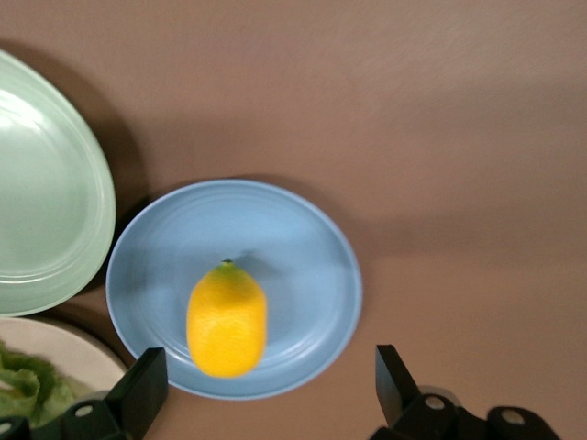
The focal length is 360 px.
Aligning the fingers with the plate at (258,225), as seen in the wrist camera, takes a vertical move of 4.4 centimeters up.
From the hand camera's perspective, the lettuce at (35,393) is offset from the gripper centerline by 11.1 centimeters down.
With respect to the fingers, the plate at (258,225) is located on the left.
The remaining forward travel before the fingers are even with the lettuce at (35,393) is 14.0 centimeters.
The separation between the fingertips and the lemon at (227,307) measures 8.7 centimeters.
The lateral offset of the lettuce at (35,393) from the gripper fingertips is 22.0 centimeters left.
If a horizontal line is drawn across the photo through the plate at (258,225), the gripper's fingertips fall below it.
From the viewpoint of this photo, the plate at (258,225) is 27.3 centimeters away.
